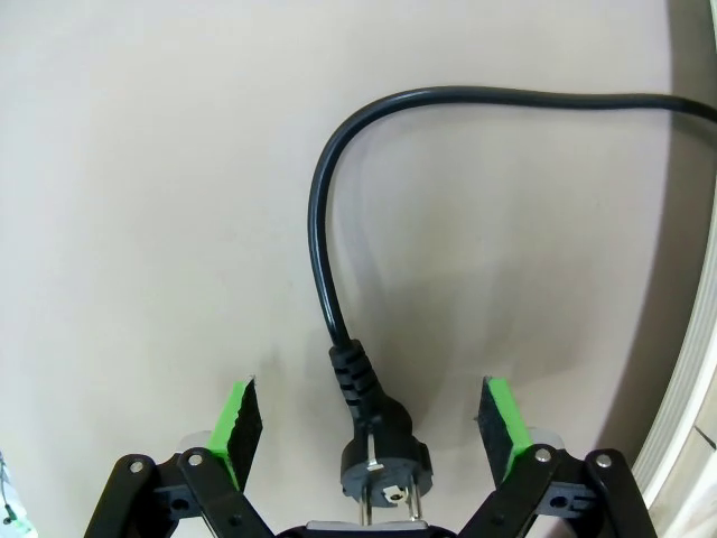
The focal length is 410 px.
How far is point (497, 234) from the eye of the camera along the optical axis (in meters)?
0.148

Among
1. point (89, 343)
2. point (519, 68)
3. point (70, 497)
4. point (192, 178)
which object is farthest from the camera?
point (70, 497)

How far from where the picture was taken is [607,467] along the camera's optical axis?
0.087m

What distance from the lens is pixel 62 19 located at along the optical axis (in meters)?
0.143

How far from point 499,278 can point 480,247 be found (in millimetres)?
15

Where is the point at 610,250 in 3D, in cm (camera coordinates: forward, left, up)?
(14.4, -10.2, 1.1)

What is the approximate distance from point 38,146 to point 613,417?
32.1 cm

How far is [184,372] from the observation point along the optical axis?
0.175 m

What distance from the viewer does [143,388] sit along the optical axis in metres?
0.180

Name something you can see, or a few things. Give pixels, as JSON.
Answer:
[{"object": "cable", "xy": [318, 248]}]

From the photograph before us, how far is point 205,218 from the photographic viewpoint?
0.520 feet

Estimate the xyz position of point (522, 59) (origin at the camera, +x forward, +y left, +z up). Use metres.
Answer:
(0.133, -0.063, 0.084)

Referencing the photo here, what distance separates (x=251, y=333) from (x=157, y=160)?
0.085m

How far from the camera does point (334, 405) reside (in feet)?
0.559

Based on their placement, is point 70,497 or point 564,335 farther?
point 70,497

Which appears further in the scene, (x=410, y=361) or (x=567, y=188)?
(x=410, y=361)

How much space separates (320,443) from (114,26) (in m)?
0.223

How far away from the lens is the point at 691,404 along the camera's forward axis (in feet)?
0.340
